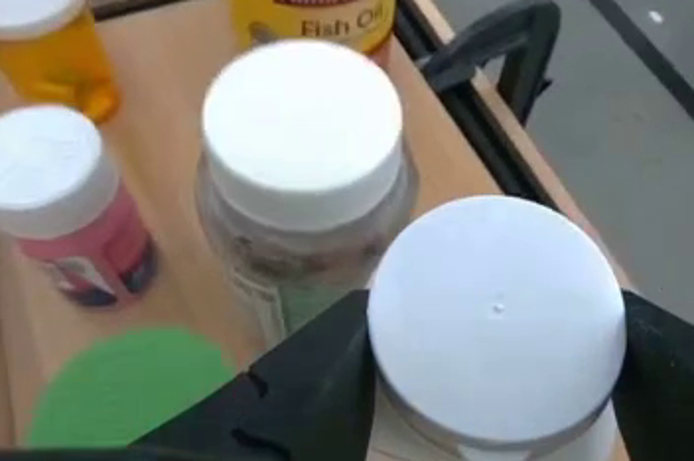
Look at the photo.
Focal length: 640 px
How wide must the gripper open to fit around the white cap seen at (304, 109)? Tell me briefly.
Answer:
Probably around 4.7 cm.
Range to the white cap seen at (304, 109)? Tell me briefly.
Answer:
Looks like 15.9 cm.
